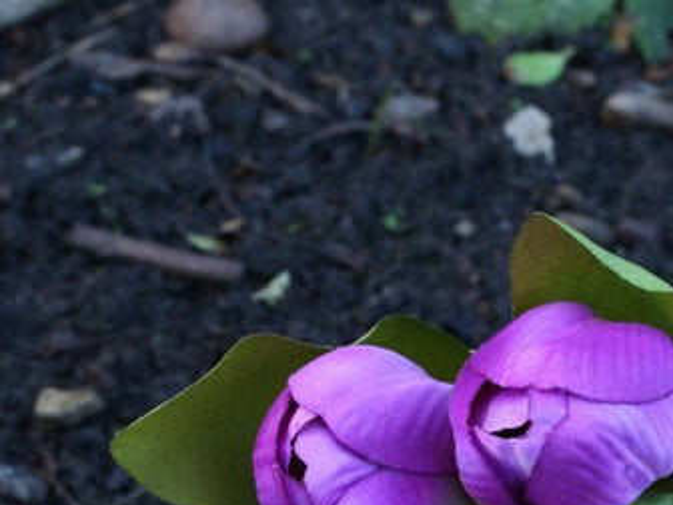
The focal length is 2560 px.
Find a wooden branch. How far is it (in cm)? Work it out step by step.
Pixel: (155, 255)
Opposite edges: (67, 235), (241, 275)
Span in the image = sqrt((241 - 67)**2 + (275 - 235)**2) = 179 px
True span ~ 5.5 cm
Distance = focal length * true span / span in the image = 2560 * 5.5 / 179 = 78.7 cm
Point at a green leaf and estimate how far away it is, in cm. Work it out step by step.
Pixel: (213, 431)
Opposite edges: (161, 497), (289, 339)
Span in the image = sqrt((289 - 161)**2 + (497 - 339)**2) = 203 px
True span ~ 4.2 cm
Distance = focal length * true span / span in the image = 2560 * 4.2 / 203 = 53.0 cm
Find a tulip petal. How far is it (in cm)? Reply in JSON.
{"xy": [581, 355], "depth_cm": 46.8}
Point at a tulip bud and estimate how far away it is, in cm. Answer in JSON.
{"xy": [571, 413], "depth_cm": 46.1}
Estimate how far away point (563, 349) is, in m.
0.468
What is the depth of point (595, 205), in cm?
83.7
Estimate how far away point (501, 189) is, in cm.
83.7
